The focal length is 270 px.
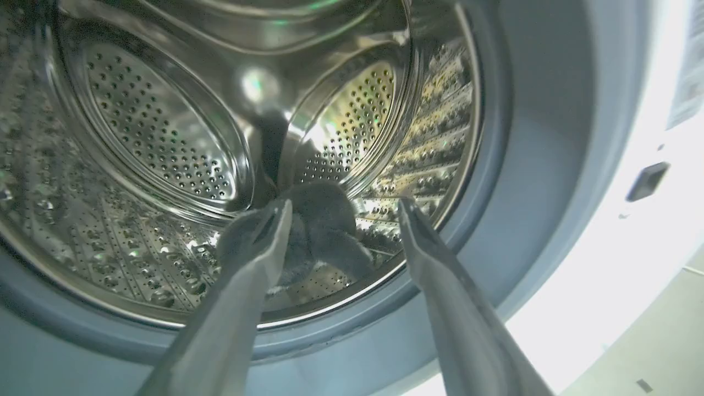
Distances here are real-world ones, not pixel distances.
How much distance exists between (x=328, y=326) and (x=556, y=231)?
19.6cm

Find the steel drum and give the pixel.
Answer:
(160, 137)

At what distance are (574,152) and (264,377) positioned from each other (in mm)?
256

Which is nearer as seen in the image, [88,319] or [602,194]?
[602,194]

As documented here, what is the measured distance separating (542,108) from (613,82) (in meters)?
0.041

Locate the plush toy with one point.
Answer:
(325,241)

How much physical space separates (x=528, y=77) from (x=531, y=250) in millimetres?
104

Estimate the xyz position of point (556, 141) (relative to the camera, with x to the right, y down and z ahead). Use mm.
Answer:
(109, -27, 138)

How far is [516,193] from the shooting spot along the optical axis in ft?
0.575

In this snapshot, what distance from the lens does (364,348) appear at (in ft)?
0.722

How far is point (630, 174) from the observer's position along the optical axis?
0.436 feet

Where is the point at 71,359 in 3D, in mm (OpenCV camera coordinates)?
(-153, 92, 138)

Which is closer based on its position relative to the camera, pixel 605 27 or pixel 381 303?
pixel 605 27

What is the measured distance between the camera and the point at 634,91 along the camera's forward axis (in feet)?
0.326

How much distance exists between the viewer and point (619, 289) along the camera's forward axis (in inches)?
7.45

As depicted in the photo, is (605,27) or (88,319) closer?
(605,27)

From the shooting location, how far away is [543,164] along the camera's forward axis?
15.1 cm

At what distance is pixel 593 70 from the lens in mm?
101

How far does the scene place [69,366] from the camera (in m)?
0.135
